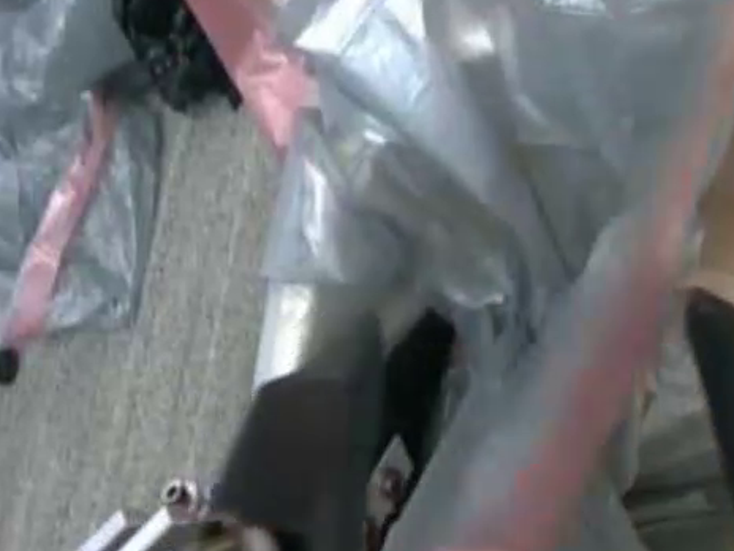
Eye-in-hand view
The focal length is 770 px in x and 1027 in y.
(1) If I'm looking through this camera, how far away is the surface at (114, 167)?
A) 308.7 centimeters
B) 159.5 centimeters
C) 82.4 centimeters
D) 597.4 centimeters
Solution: C) 82.4 centimeters
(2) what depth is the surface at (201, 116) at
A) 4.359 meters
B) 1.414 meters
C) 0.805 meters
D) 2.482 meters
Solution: C) 0.805 meters
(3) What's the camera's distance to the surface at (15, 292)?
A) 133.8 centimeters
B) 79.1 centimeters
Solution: B) 79.1 centimeters
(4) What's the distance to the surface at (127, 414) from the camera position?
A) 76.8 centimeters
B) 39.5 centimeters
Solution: A) 76.8 centimeters
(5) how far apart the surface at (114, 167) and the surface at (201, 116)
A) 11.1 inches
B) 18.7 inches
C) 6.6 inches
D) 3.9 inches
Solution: D) 3.9 inches
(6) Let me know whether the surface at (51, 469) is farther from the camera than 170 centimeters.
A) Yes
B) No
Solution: B) No
